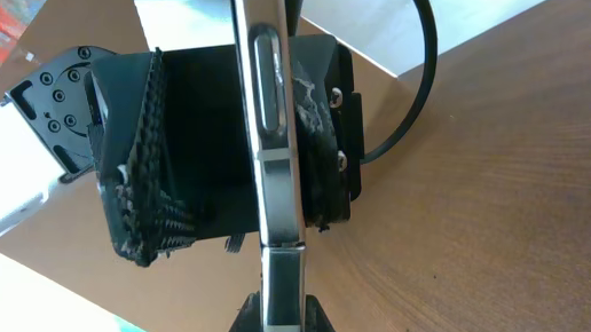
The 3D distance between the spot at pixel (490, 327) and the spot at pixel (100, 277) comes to 0.803 meters.
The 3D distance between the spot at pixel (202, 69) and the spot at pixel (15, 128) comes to 0.144 meters.
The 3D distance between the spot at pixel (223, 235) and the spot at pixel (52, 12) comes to 0.883 meters.
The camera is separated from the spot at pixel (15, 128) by 0.204 meters.
